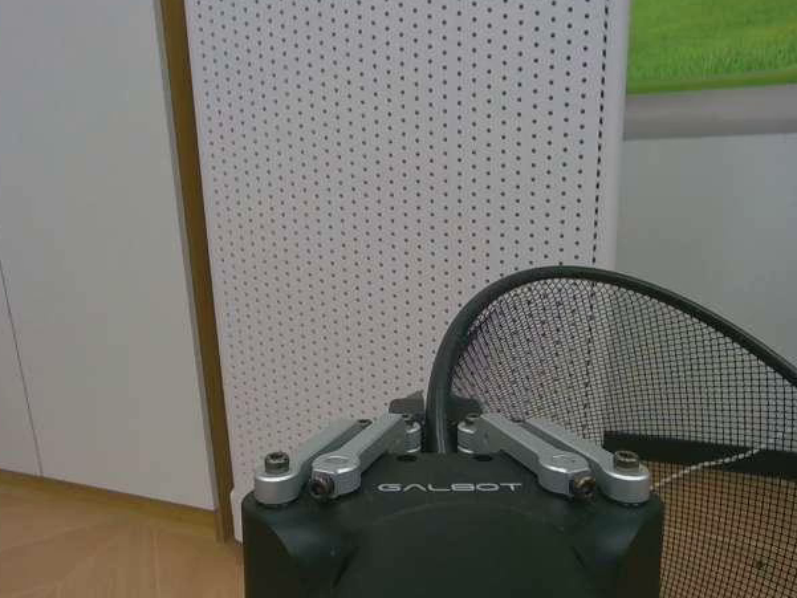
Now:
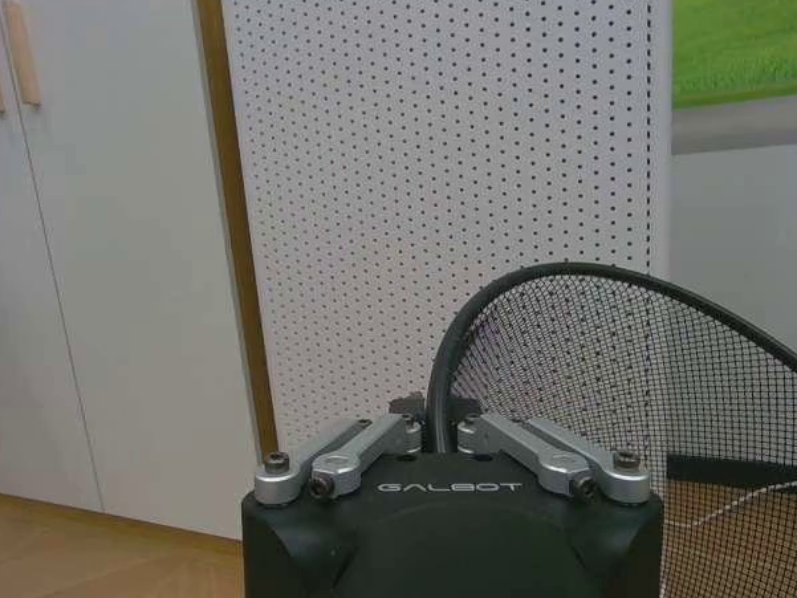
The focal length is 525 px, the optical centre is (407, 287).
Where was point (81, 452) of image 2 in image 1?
[20, 414]
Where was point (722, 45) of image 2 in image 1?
[683, 34]
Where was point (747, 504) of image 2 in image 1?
[681, 479]
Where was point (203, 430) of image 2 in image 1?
[149, 392]
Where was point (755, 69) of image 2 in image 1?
[712, 60]
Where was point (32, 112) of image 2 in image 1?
out of view
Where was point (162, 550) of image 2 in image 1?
[104, 515]
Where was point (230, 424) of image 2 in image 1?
[177, 387]
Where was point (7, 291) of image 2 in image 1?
out of view
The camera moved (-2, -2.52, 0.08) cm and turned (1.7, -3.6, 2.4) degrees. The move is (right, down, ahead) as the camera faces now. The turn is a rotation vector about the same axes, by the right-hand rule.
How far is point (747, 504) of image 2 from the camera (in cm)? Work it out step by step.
In image 1: (681, 479)
Lens distortion: small
Without the rotation = (681, 479) rotated by (-1.7, 3.6, -2.4) degrees = (737, 491)
Shift in y = 491 - 504 = -13 px
Pixels from centre = 491 - 287 = 204 px
Depth = (focal length · move down - pixels from centre · move ahead) / shift = (525 · (-2.52) - 204 · 0.08) / (-13) = (-1323 - 16.32) / (-13) = -1339.32 / (-13) = 103.0 cm
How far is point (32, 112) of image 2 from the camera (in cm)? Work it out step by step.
In image 1: out of view, so can't triangulate
Depth ≈ 90.1 cm
